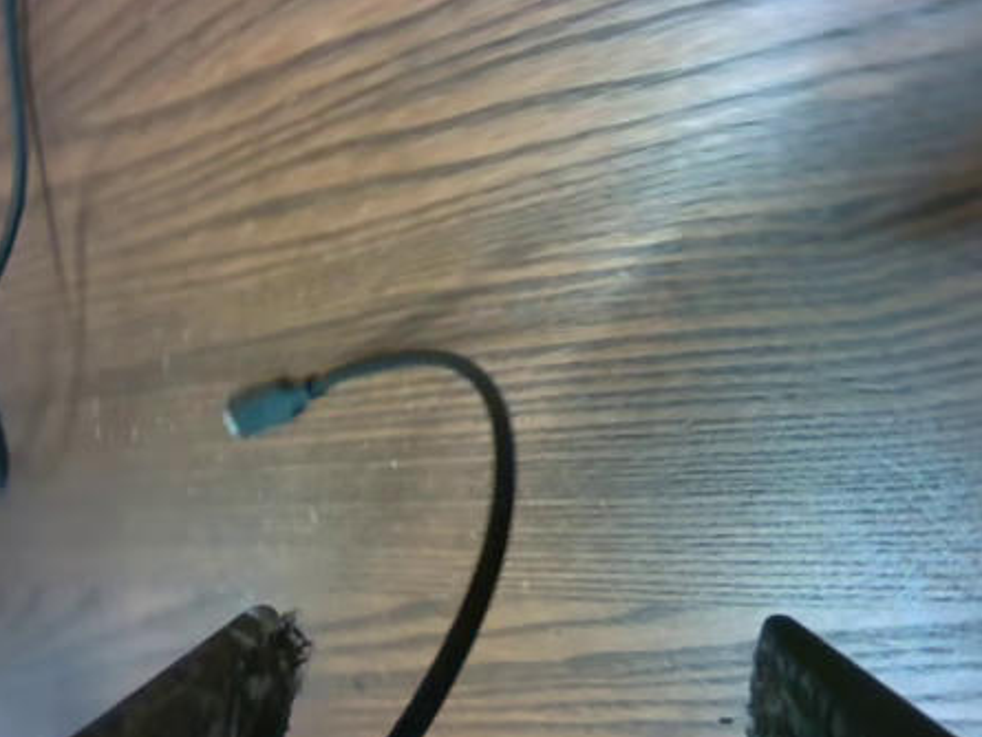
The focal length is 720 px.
Q1. need to line the fingers up with the small plug at <268, 404>, which way, left or right?
A1. left

Q2. Tell me whether the jaws would still fall short of the small plug at <268, 404> once pushed 7 centimeters along their axis. Return a boolean.
A2. true

